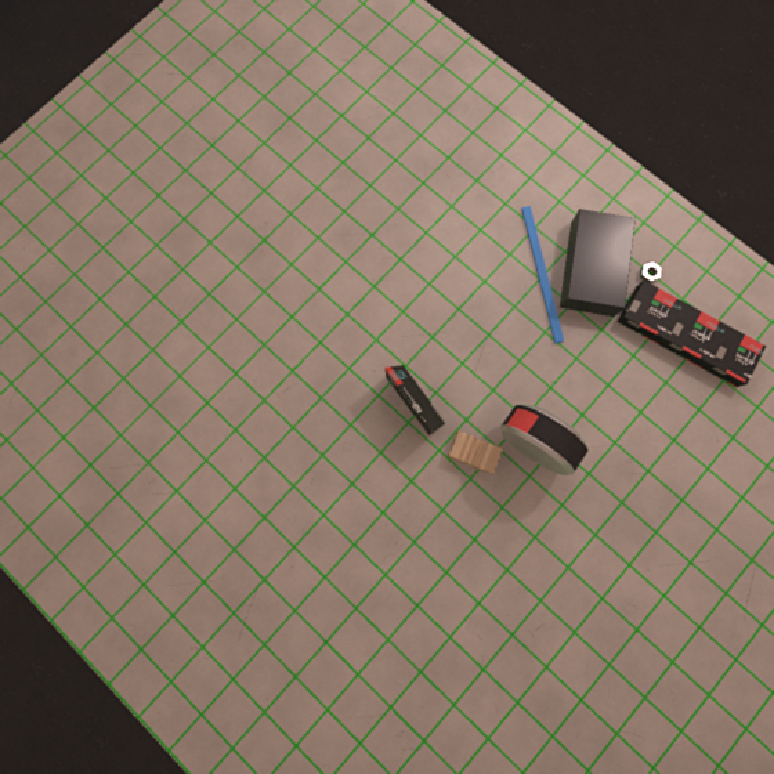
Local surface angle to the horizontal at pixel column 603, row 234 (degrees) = 0 deg
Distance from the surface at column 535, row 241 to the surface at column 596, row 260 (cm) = 7.4cm
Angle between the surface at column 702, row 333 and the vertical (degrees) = 90 deg
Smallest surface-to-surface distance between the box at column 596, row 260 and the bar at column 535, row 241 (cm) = 0.5cm
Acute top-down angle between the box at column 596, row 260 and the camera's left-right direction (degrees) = 79 deg
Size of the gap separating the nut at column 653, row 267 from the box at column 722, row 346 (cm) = 1.0cm
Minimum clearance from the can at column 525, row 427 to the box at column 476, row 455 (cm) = 0.9cm
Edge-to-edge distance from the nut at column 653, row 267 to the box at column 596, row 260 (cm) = 2.3cm
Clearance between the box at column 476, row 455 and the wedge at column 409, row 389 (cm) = 1.5cm
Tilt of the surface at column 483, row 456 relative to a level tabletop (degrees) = 0 deg
